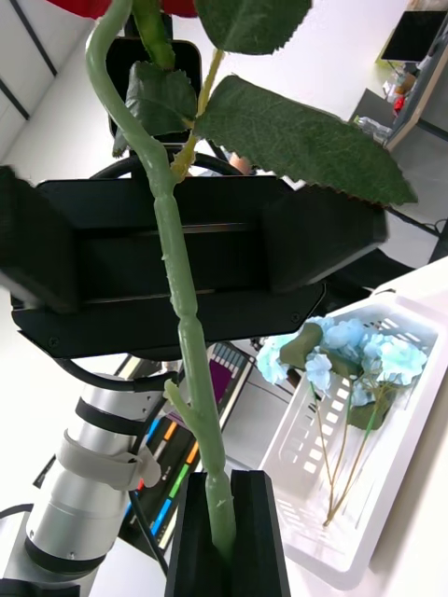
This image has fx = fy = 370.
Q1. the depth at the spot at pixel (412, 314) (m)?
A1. 0.496

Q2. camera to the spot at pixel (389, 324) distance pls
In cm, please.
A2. 56.3

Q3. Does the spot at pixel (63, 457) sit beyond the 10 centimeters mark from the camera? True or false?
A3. true

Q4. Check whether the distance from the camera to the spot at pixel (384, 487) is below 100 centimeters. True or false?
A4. true

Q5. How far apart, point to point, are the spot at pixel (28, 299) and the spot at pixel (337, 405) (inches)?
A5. 26.8

